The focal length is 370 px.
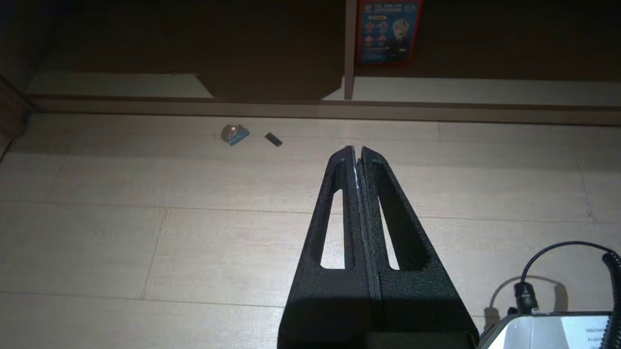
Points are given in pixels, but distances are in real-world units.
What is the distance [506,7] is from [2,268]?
1.339 metres

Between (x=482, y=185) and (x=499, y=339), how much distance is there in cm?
43.4

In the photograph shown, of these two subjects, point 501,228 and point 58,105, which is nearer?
point 501,228

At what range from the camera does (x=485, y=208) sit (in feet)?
2.564

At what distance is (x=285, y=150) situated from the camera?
0.883 metres

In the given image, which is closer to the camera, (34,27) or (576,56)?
(576,56)

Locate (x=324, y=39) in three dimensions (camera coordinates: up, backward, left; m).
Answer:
(0.345, -0.936, -0.038)

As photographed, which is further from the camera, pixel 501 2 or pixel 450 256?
pixel 501 2

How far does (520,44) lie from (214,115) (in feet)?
2.564

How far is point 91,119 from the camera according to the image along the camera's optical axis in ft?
3.165

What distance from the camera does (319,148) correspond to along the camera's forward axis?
0.880 m

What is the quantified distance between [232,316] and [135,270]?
23.1cm

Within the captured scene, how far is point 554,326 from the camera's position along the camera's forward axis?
44.3 cm

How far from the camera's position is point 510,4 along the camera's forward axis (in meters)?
0.954

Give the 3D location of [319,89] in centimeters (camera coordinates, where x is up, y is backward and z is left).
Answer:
(20.2, -87.2, -2.4)

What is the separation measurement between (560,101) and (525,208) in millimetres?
261

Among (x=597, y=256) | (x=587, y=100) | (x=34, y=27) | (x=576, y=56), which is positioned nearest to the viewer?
(x=597, y=256)

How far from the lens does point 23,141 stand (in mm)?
948

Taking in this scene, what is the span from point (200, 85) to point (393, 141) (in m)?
0.485

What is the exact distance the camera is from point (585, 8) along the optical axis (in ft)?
3.054

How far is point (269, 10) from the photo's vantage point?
992 millimetres

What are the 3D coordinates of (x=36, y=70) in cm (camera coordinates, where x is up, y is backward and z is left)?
(26.4, -95.3, 69.0)

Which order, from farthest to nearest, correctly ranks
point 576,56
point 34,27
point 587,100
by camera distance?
1. point 34,27
2. point 576,56
3. point 587,100
